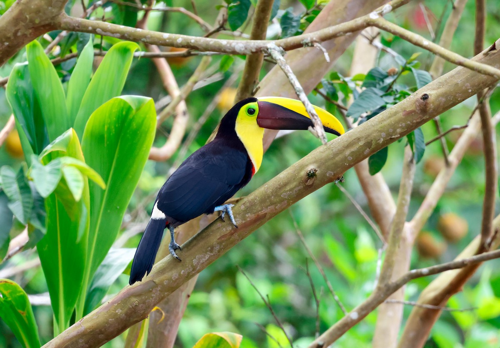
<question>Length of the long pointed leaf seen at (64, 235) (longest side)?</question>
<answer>Estimated 1ft.</answer>
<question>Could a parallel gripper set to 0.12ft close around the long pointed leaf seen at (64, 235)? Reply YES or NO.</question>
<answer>NO</answer>
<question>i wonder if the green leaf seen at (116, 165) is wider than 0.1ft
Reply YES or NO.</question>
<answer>YES</answer>
